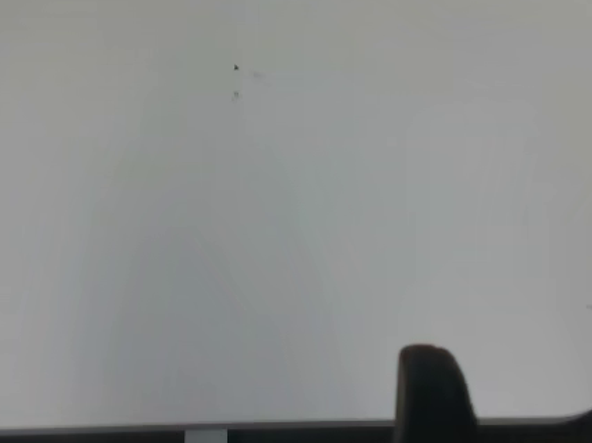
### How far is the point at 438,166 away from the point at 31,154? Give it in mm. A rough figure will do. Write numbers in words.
two hundred fifty-nine millimetres

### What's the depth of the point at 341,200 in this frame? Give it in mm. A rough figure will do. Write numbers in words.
five hundred twenty-three millimetres

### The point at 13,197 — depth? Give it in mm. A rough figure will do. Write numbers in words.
five hundred twenty-nine millimetres

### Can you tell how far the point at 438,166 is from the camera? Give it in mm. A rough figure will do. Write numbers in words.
five hundred thirty-one millimetres

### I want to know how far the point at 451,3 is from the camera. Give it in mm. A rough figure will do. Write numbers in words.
five hundred eighty-four millimetres

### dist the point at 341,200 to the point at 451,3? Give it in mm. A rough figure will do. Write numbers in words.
one hundred sixty-eight millimetres

